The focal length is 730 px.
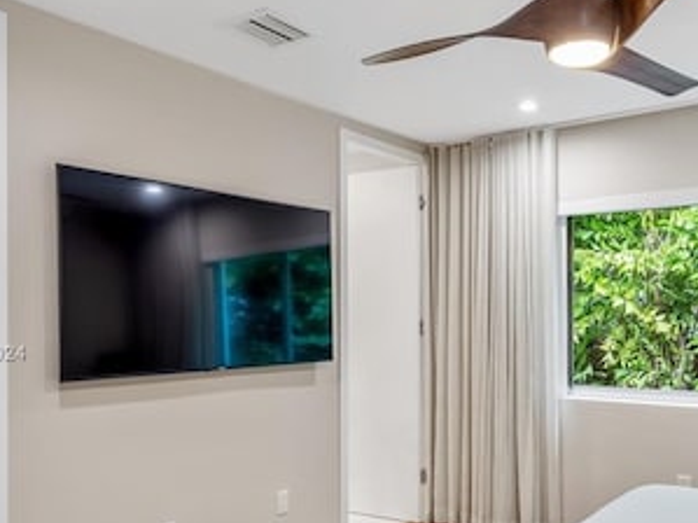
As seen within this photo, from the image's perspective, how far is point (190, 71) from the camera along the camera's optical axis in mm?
3466

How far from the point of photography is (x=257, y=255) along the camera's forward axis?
3.58m

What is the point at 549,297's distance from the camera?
4.16 meters

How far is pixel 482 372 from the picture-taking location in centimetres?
439

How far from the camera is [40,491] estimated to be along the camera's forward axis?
9.25ft

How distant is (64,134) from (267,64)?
35.2 inches

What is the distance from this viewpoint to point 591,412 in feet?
13.2

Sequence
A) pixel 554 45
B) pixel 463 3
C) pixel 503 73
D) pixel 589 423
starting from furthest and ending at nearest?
pixel 589 423 → pixel 503 73 → pixel 463 3 → pixel 554 45

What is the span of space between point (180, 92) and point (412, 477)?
272cm

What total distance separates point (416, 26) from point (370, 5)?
0.77 ft

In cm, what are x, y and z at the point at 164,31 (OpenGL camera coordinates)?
(-68, 87, -314)

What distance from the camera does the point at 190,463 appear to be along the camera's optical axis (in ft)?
10.8

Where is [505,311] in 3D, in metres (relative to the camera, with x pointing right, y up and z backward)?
(0.94, -0.30, -4.31)

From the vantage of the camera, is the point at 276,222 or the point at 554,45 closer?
the point at 554,45

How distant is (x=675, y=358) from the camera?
153 inches

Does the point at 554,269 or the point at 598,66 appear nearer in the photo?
the point at 598,66

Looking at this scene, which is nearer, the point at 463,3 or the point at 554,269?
the point at 463,3

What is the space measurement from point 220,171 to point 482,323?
180 cm

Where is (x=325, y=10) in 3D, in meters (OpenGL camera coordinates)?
(-0.06, 0.89, -2.84)

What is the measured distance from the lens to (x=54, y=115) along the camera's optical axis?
9.85ft

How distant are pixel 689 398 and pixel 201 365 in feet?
8.48

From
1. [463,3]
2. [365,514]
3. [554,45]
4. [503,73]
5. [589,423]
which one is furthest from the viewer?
[365,514]

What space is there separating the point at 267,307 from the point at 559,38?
1999mm
